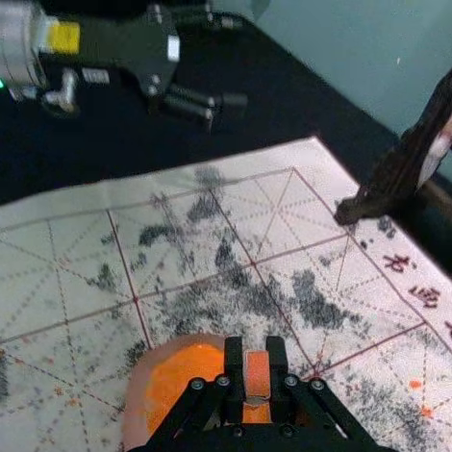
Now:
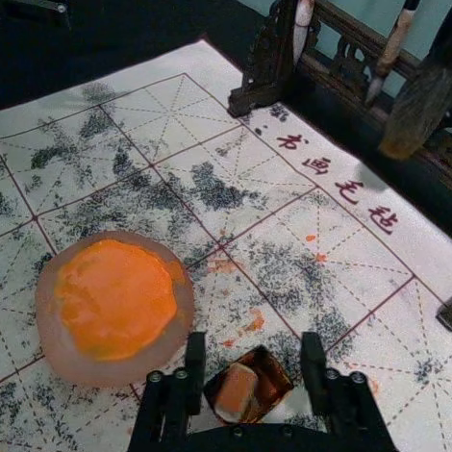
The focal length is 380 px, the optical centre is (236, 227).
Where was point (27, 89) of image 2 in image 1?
[146, 162]
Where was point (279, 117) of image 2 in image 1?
[386, 233]
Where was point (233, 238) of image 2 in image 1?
[330, 365]
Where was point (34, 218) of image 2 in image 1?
[134, 300]
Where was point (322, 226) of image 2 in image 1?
[429, 372]
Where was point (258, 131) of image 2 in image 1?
[363, 244]
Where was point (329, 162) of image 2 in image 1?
[438, 295]
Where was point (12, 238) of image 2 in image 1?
[110, 316]
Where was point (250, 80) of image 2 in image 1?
[365, 193]
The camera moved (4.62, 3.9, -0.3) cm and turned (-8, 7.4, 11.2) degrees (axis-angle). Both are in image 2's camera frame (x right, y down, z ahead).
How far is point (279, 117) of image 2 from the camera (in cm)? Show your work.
In image 1: (386, 233)
Lens distortion: small
Without the rotation = (386, 233) rotated by (8, -7.4, -11.2) degrees = (327, 157)
Shift in x = 327 − 279 = 48 px
Pixels from centre = 327 − 236 = 91 px
Depth = (focal length × move right − pixels from centre × move ahead) ÷ shift = (380 × 4.62 − 91 × (-0.3)) ÷ 48 = (1755.6 − (-27.3)) ÷ 48 = 1782.9 ÷ 48 = 37.1 cm
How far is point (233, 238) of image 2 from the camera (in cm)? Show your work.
In image 1: (330, 365)
Lens distortion: small
Without the rotation = (330, 365) rotated by (8, -7.4, -11.2) degrees = (295, 290)
Shift in x = 295 − 233 = 62 px
Pixels from centre = 295 − 236 = 59 px
Depth = (focal length × move right − pixels from centre × move ahead) ÷ shift = (380 × 4.62 − 59 × (-0.3)) ÷ 62 = (1755.6 − (-17.7)) ÷ 62 = 1773.3 ÷ 62 = 28.6 cm
